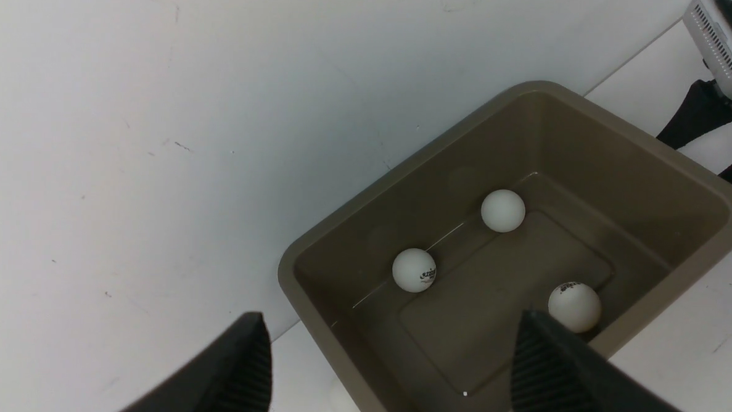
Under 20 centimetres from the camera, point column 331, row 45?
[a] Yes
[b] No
b
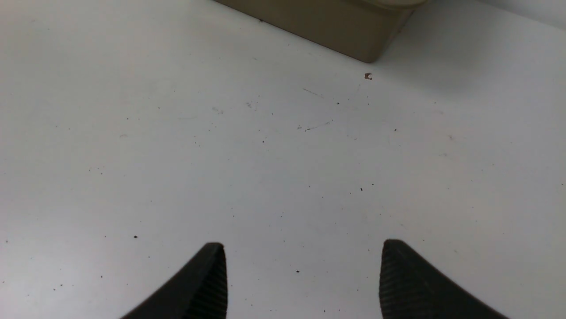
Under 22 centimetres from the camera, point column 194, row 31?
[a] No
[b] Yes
a
